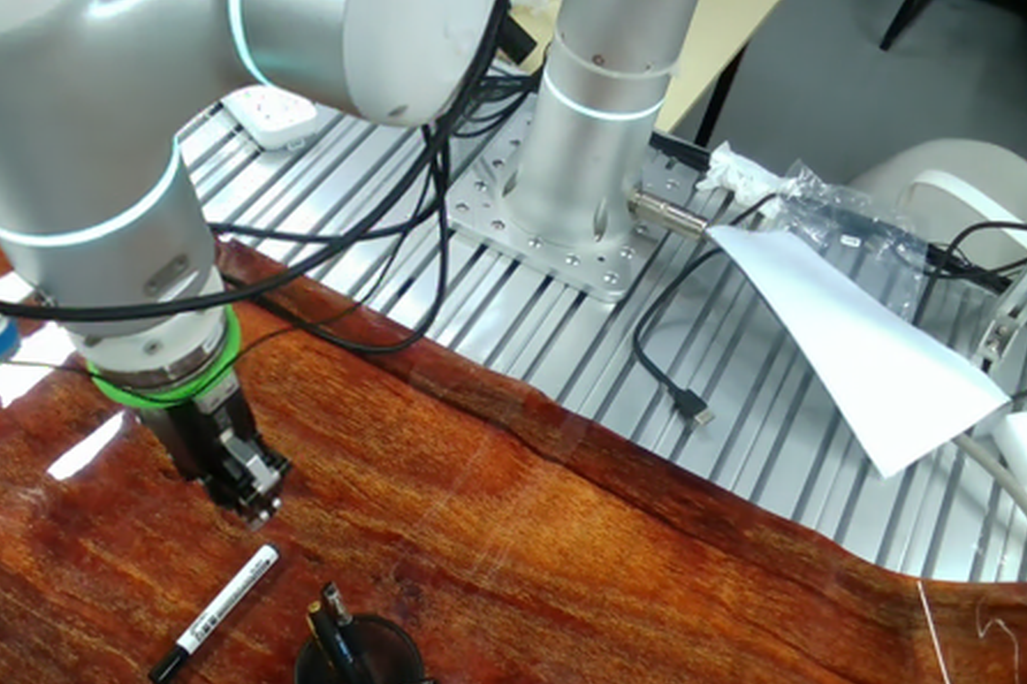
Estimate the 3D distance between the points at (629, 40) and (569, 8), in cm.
6.9
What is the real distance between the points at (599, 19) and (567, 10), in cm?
4.5
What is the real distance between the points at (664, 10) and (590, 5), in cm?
6.6
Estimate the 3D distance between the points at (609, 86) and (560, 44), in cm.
6.2
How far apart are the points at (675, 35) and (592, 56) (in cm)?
7.7
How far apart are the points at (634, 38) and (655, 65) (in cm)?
4.1
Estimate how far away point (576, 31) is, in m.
0.97
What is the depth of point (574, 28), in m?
0.97
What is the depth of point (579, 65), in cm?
98.8
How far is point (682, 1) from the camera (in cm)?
92.7
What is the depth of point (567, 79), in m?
1.01
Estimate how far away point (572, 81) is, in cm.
100.4
